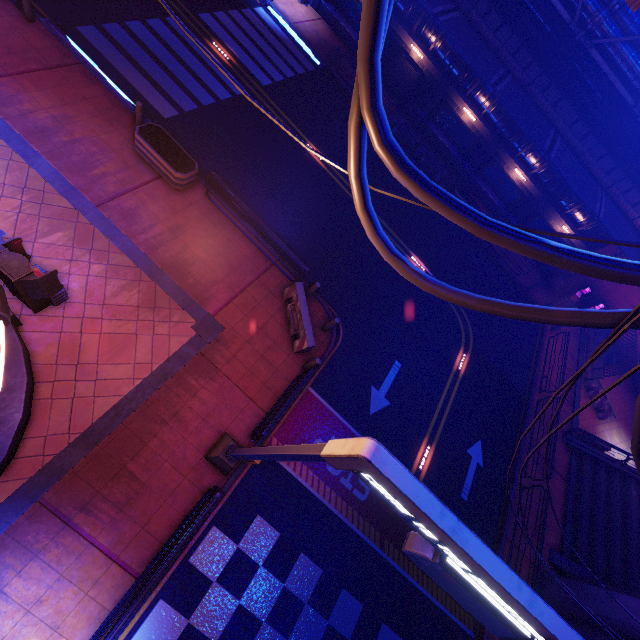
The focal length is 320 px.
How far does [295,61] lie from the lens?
18578mm

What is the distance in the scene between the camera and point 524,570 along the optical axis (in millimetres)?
13453

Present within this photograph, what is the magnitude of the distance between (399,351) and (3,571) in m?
13.5

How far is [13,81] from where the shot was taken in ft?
33.9

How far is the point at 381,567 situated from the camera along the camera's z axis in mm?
10805

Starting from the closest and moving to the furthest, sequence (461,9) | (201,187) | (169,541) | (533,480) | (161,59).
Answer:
(169,541)
(201,187)
(161,59)
(533,480)
(461,9)

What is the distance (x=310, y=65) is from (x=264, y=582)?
24.9 meters

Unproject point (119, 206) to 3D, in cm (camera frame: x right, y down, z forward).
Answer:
(-662, -375, 1057)

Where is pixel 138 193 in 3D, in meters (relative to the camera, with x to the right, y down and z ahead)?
(-6.26, -4.36, 11.04)

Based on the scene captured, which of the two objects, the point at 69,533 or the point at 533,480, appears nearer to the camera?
the point at 69,533

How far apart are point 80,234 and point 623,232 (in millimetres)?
25428

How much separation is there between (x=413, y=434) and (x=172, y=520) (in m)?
9.25

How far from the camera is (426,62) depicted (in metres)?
19.9

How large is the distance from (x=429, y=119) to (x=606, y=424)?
23530mm

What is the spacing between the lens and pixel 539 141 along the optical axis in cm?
1625

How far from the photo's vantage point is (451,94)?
2022 cm

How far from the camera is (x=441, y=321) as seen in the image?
16781 millimetres

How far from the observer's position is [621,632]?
36.4 ft

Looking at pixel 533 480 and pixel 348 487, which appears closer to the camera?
pixel 348 487

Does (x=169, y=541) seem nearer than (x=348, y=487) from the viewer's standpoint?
Yes

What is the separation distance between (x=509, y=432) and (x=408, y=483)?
15.8m

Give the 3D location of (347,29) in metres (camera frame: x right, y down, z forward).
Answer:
(1.82, -19.21, 21.16)

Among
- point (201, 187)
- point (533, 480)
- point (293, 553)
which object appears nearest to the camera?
point (293, 553)
